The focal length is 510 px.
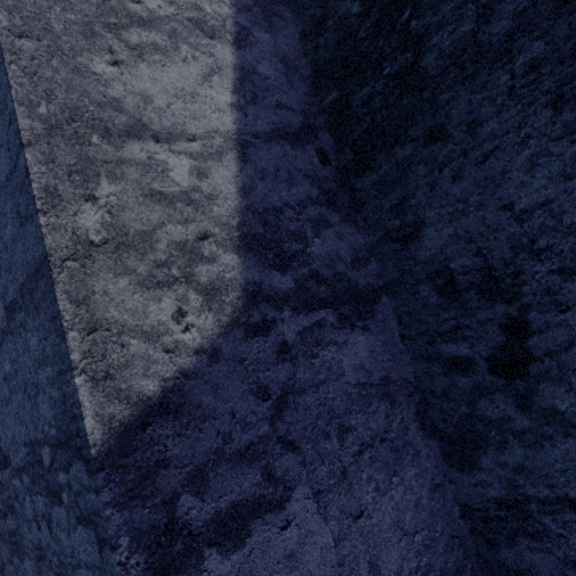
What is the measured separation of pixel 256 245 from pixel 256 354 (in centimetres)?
75

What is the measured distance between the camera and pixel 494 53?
3.14m

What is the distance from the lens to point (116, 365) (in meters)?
2.69

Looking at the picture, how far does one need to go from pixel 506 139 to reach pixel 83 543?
11.1ft

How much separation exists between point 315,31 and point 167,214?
233 cm

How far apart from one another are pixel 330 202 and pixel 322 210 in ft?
0.44

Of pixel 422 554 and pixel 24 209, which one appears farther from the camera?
pixel 422 554

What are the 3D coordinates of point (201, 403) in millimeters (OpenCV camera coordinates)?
(-480, 643, 2891)

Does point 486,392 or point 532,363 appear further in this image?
point 486,392

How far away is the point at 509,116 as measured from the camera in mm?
3121

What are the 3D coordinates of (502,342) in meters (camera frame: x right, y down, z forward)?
(1.44, 0.36, 3.38)

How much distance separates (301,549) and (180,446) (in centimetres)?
95

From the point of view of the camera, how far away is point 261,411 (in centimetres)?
310

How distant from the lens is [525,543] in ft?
11.3

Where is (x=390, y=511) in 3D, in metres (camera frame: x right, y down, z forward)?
(0.69, 1.49, 3.43)

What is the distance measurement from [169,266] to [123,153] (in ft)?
2.46

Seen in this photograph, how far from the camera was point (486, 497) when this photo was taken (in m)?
3.64

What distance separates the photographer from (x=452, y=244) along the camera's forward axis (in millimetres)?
3565

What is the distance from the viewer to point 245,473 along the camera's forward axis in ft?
9.56

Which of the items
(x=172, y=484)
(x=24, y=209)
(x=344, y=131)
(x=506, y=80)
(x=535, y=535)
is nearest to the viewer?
(x=172, y=484)

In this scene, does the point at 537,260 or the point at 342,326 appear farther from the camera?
the point at 342,326

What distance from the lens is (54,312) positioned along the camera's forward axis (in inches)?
106

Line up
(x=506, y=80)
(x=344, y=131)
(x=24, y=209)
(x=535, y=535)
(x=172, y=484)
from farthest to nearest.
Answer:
(x=344, y=131), (x=535, y=535), (x=506, y=80), (x=24, y=209), (x=172, y=484)
